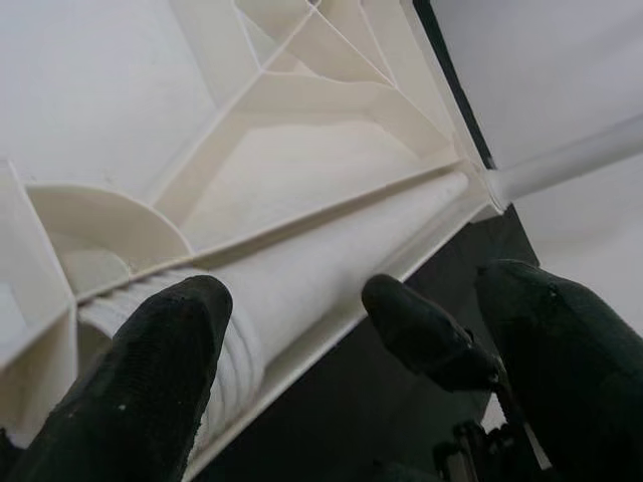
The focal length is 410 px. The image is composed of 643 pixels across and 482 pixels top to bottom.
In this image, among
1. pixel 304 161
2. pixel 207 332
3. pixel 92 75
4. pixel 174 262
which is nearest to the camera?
pixel 207 332

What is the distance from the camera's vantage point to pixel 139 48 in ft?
0.565

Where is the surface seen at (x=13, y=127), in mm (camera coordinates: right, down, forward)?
(-100, -38, 129)

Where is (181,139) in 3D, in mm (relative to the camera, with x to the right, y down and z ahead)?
(-60, -44, 168)

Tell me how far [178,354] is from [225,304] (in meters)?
0.026

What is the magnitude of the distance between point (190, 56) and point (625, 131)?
390mm

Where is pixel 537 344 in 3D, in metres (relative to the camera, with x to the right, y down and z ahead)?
(0.037, 0.018, 0.072)

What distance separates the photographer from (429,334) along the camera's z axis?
179 millimetres

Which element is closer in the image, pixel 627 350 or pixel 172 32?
pixel 627 350

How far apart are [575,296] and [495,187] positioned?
357 mm

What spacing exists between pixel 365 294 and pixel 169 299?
0.108m

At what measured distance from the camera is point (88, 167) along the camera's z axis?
0.455 ft

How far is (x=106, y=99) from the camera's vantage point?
154 millimetres

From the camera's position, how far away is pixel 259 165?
0.657 feet

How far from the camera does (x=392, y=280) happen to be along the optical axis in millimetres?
177

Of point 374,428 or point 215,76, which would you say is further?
point 374,428

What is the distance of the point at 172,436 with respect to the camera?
0.218 feet

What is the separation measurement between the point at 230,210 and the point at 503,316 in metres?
0.123

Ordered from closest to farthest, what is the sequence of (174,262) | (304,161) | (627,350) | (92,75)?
(627,350) → (174,262) → (92,75) → (304,161)

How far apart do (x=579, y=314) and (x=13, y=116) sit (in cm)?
16.5

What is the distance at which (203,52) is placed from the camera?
0.622 feet

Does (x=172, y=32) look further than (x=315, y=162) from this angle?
No

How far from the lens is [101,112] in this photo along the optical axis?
0.151 meters
